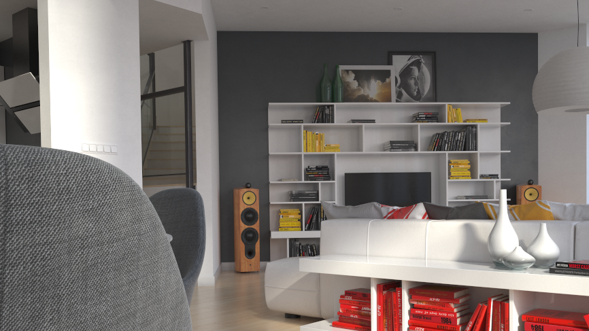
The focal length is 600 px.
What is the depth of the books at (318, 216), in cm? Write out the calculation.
Edges: (318, 205), (318, 230)
True span ≈ 30.2 cm
Span in pixels = 230 - 205 = 25 px
Distance from the camera = focal length · true span / span in pixels = 600 · 30.2 / 25 = 724.8 cm
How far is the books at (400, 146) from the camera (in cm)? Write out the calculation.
Edges: (383, 145), (416, 146)
True span ≈ 41.3 cm
Span in pixels = √((416 - 383)² + (146 - 145)²) = 33 px
Distance from the camera = focal length · true span / span in pixels = 600 · 41.3 / 33 = 750.9 cm
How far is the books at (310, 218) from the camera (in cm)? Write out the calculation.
Edges: (314, 206), (307, 230)
True span ≈ 31.2 cm
Span in pixels = √((314 - 307)² + (230 - 206)²) = 25 px
Distance from the camera = focal length · true span / span in pixels = 600 · 31.2 / 25 = 748.8 cm
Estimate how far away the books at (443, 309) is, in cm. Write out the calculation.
Edges: (413, 307), (468, 308)
True span ≈ 30.0 cm
Span in pixels = √((468 - 413)² + (308 - 307)²) = 55 px
Distance from the camera = focal length · true span / span in pixels = 600 · 30.0 / 55 = 327.3 cm
